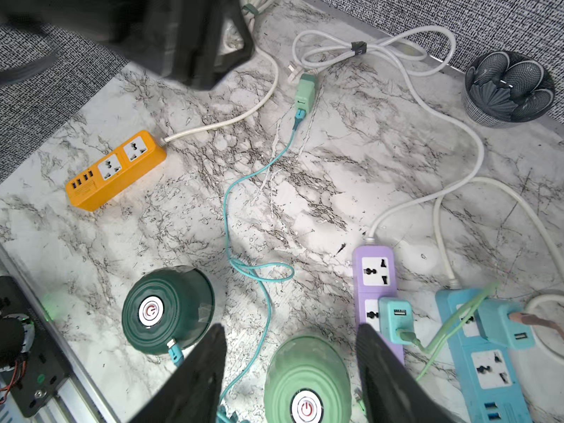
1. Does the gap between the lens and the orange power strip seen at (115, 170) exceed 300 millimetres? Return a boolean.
true
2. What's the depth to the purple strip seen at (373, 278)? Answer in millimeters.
307 millimetres
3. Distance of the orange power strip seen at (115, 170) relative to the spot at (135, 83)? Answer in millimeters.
204 millimetres
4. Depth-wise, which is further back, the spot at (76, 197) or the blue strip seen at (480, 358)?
the spot at (76, 197)
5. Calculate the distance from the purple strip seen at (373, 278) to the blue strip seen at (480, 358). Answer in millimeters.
141 millimetres
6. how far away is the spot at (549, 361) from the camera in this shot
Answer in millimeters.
283 millimetres
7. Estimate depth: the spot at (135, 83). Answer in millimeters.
494 millimetres
